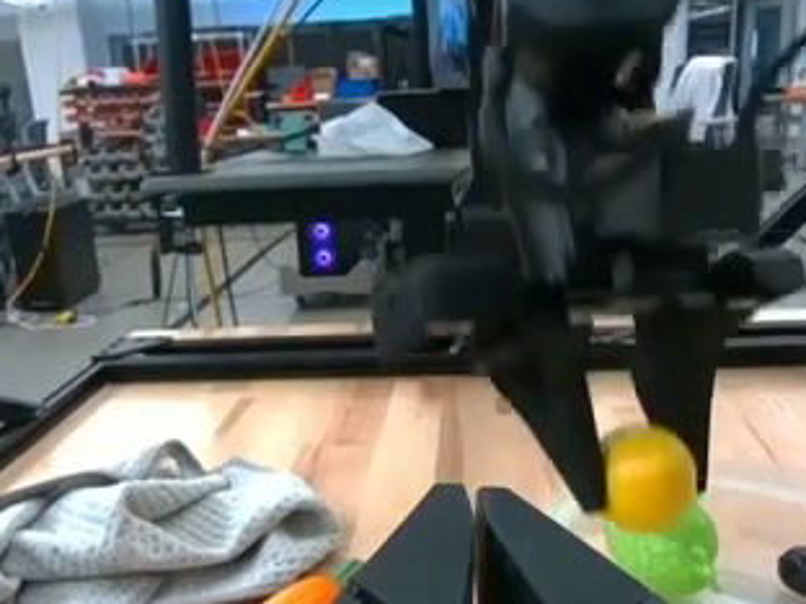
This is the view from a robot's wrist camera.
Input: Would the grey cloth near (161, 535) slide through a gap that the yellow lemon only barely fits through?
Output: no
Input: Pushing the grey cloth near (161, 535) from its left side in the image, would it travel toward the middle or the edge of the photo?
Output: the middle
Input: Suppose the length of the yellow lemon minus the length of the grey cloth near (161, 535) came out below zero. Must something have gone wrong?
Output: no
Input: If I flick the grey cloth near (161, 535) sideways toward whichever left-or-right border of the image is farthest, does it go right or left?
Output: right
